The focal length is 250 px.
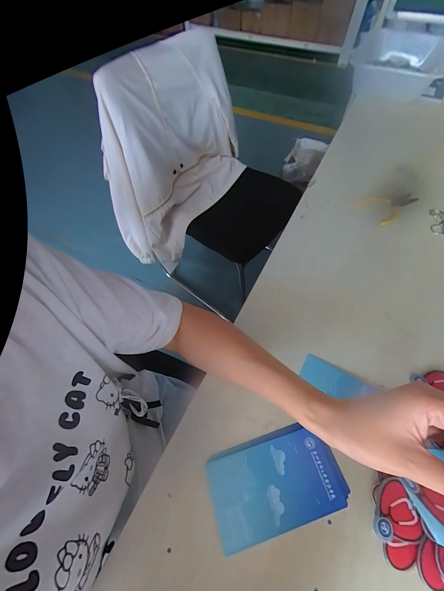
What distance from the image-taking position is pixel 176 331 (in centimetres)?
32.6

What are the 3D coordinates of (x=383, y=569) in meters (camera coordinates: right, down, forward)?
(0.157, 0.268, 0.241)

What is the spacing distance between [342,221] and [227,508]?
0.493m

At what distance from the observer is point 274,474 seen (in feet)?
0.906

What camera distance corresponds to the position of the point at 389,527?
246mm

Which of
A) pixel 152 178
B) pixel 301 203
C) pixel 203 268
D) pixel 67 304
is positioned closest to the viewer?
pixel 67 304

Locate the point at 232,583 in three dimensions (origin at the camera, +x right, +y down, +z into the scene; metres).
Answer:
(0.010, 0.275, 0.236)

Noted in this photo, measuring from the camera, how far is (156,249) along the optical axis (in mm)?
973

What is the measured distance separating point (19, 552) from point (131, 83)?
0.914 meters

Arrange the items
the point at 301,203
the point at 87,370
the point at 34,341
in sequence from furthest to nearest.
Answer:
the point at 301,203 > the point at 87,370 > the point at 34,341

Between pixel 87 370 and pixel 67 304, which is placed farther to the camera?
pixel 87 370

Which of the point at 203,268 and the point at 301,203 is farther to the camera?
the point at 203,268

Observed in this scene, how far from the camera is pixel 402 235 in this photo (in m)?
0.464

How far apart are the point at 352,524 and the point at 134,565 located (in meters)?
0.227

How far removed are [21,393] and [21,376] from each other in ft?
0.045

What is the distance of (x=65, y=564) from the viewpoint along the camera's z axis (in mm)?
189

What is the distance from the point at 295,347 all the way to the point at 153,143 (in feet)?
2.539

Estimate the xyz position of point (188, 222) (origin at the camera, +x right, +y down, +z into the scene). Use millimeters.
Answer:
(-117, -257, 870)

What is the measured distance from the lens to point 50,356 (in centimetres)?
21.7

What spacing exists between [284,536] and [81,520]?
0.200 metres

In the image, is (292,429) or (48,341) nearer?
(48,341)

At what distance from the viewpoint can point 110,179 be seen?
2.748 feet

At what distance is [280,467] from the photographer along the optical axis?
279 millimetres
